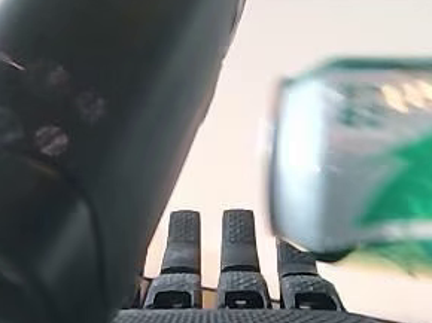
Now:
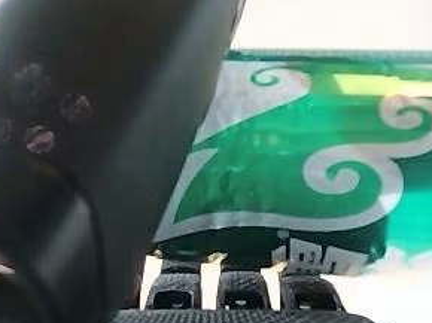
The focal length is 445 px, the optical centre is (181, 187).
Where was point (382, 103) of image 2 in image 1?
out of view
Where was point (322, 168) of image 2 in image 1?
out of view
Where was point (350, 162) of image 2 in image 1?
out of view
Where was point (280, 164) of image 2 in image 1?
out of view
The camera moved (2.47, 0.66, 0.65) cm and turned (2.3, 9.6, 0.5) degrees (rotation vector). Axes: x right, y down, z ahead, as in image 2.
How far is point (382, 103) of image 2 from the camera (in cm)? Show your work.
Match in image 1: out of view, so can't triangulate
Estimated depth ≈ 10.7 cm
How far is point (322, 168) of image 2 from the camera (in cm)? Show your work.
Match in image 1: out of view, so can't triangulate
Estimated depth ≈ 10.9 cm
